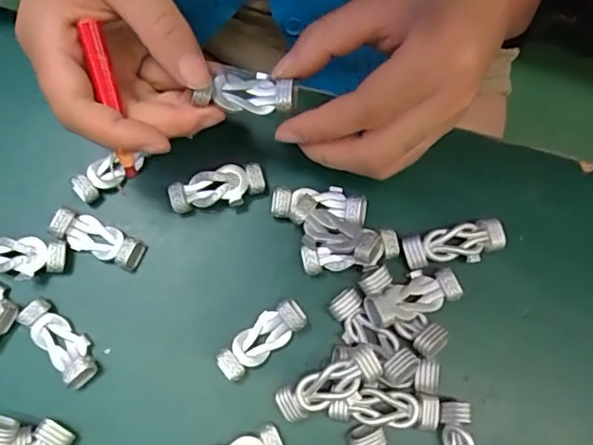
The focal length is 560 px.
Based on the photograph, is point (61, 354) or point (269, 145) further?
point (269, 145)

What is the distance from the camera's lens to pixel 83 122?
208 mm

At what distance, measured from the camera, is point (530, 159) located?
0.875 ft

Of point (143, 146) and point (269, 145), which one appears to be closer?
point (143, 146)

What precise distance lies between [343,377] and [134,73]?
158mm

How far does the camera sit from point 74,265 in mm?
254

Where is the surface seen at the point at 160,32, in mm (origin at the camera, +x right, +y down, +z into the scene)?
(-51, -70, 206)

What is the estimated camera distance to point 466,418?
0.753 ft

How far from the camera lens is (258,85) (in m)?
0.23

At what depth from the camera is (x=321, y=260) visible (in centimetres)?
24.8

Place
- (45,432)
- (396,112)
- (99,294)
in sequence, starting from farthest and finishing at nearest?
1. (99,294)
2. (45,432)
3. (396,112)

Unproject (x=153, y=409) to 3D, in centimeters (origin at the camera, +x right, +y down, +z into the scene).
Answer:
(-6.2, 8.1, 24.1)

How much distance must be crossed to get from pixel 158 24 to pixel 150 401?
15.6cm

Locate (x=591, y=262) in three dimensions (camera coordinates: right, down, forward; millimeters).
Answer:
(139, 19, 262)

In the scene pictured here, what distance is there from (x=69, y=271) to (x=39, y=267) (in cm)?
1.4

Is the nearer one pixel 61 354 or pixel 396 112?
pixel 396 112

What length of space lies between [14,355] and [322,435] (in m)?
0.14

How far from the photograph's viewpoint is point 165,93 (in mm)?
241

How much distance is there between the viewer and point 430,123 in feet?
0.69

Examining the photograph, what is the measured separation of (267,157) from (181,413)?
4.86 inches

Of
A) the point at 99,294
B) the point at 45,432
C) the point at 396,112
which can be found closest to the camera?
the point at 396,112

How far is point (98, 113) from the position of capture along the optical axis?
0.21 metres

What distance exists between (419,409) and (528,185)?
0.12 m
